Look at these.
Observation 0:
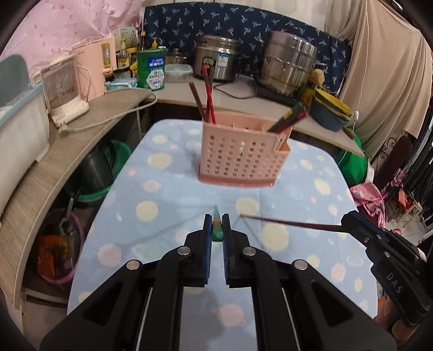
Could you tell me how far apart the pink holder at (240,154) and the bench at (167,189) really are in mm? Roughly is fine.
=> 168 mm.
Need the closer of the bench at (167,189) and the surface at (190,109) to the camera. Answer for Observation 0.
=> The bench at (167,189).
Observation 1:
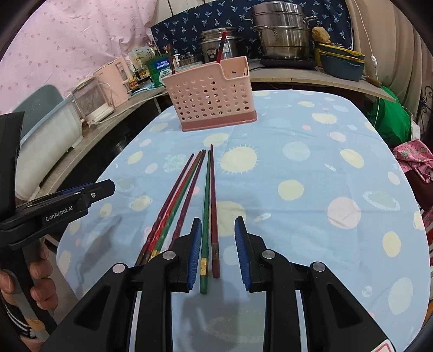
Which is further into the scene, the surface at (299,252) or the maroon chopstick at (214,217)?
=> The maroon chopstick at (214,217).
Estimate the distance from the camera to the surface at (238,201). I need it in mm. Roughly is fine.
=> 216 mm.
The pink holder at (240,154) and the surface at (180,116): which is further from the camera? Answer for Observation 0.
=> The surface at (180,116).
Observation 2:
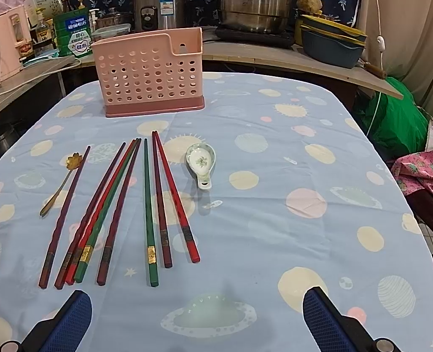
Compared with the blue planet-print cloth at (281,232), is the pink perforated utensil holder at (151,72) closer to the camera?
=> No.
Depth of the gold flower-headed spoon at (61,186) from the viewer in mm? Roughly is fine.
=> 308 mm.
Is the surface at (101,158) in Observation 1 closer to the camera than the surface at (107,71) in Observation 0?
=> No.
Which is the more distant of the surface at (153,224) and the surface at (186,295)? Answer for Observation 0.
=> The surface at (153,224).
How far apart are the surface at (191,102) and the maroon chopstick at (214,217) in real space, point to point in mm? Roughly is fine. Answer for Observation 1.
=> 262 mm.
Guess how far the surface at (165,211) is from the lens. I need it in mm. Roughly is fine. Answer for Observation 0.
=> 308 mm.
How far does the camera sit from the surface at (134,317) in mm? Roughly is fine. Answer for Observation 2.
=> 181 mm.
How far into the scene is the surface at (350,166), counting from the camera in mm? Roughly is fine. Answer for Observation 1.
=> 200 mm.
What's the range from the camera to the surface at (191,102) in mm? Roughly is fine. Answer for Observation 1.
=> 340 mm.
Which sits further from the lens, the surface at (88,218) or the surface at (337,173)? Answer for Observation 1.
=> The surface at (88,218).
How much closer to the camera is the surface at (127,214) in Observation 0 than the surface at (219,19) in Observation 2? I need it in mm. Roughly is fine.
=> 588 mm.
